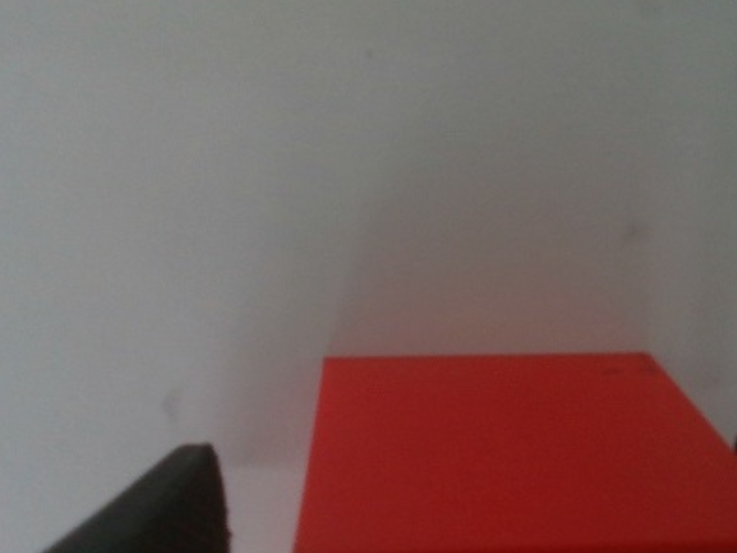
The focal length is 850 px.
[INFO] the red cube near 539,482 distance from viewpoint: 9.5 cm
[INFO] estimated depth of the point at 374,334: 13.5 cm
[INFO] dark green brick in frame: nope
